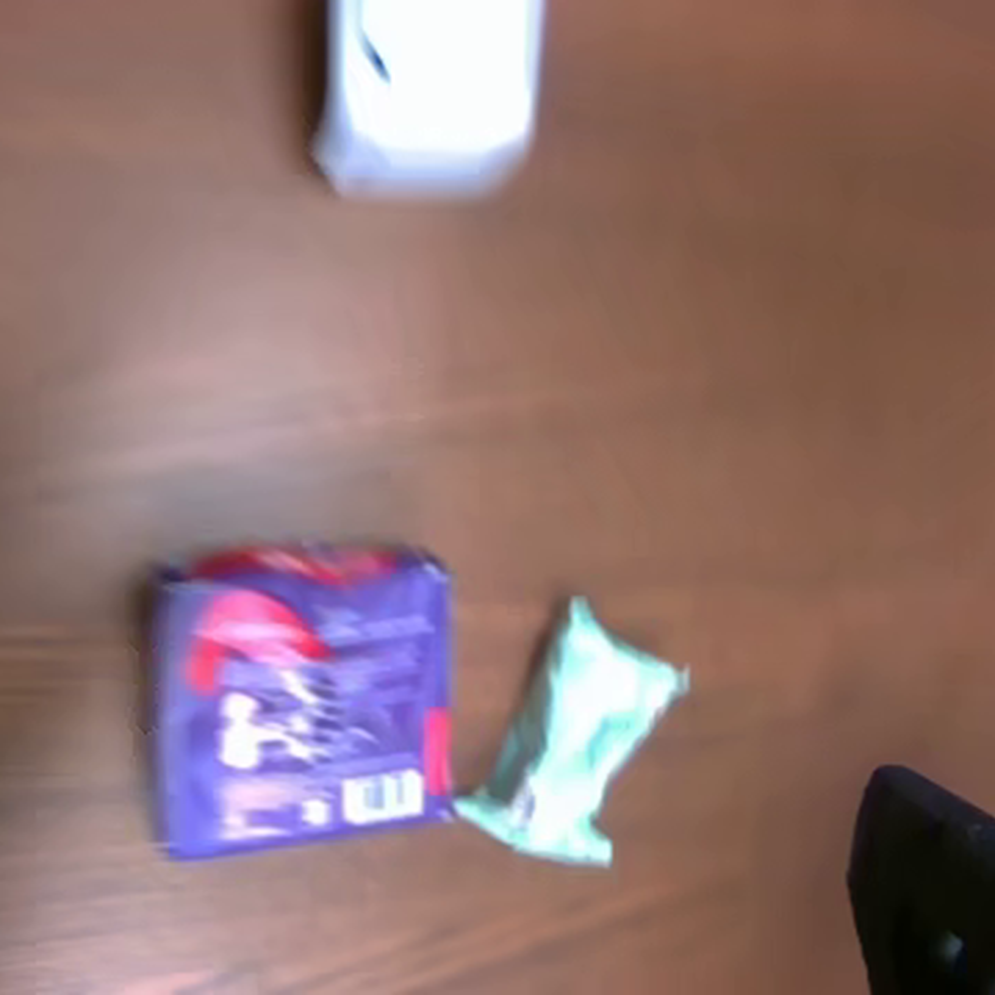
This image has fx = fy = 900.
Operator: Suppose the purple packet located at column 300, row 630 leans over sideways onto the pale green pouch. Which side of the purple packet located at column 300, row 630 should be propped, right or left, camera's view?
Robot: right
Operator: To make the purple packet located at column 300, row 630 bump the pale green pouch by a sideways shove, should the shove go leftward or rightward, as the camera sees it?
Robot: rightward
